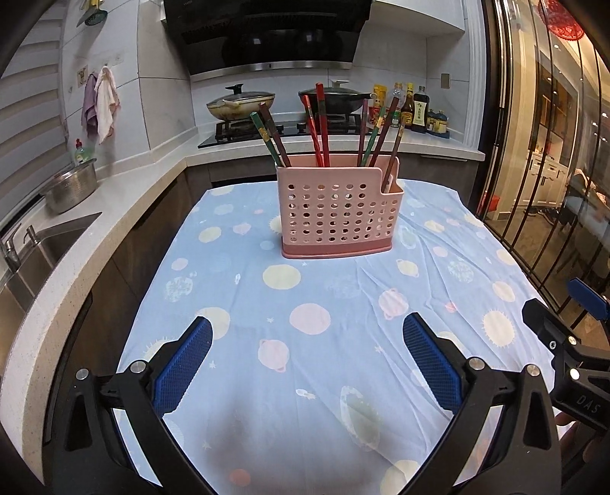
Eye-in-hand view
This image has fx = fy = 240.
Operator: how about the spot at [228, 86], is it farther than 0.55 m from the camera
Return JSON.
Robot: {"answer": true}
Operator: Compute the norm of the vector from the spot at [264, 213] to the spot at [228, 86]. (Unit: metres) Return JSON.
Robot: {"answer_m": 1.063}
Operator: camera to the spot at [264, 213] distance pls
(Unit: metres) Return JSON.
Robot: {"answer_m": 0.469}
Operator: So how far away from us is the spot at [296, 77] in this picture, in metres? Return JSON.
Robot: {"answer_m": 1.053}
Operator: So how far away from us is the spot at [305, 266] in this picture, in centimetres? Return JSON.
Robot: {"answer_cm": 34.7}
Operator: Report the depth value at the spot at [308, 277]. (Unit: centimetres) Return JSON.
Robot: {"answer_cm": 32.8}
